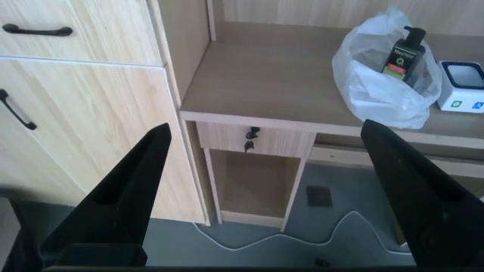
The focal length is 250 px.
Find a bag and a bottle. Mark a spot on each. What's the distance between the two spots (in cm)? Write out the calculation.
Bag: pixel (382, 100), depth ~ 45.6 cm
Bottle: pixel (407, 52), depth ~ 53.4 cm
Difference across the image ~ 15.5 cm
Depth difference = 53.4 - 45.6 = 7.8 cm
Distance = sqrt(difference across the image**2 + depth difference**2) = sqrt(15.5**2 + 7.8**2) = 17.4 cm
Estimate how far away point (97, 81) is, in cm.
48.9
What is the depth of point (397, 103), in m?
0.447
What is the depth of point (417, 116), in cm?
47.7
